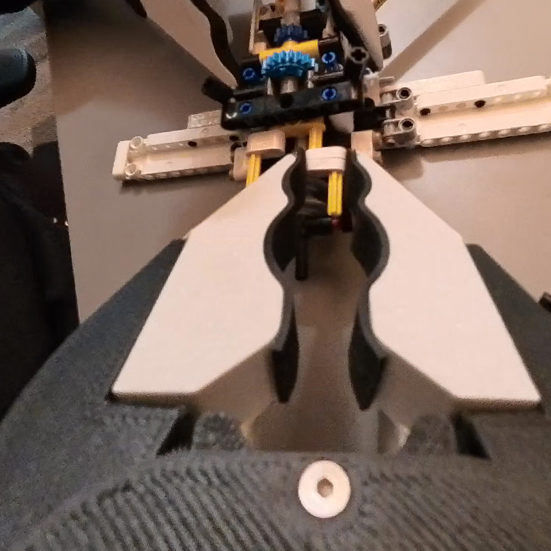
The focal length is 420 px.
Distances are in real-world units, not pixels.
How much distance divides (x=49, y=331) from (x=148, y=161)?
13.0 cm

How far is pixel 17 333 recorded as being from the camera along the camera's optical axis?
0.901 feet

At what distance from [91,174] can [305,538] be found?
9.59 inches

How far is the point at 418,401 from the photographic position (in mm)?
70

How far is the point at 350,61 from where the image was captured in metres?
0.133

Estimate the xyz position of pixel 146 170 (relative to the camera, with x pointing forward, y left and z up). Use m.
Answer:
(0.230, 0.068, 0.058)

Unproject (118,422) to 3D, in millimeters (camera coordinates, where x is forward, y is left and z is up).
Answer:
(69, 22, -20)

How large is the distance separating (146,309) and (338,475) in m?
0.045

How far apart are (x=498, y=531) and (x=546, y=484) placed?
1.1 cm

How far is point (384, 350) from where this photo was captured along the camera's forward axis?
7.2cm

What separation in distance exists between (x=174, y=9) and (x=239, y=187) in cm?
8.5

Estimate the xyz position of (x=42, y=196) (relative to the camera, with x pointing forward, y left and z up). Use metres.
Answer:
(0.376, 0.193, 0.071)

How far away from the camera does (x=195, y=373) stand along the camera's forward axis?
0.239 feet

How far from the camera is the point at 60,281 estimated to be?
309 millimetres

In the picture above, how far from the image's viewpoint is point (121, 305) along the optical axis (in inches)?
3.34

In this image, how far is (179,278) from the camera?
0.089m

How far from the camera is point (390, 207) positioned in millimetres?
101
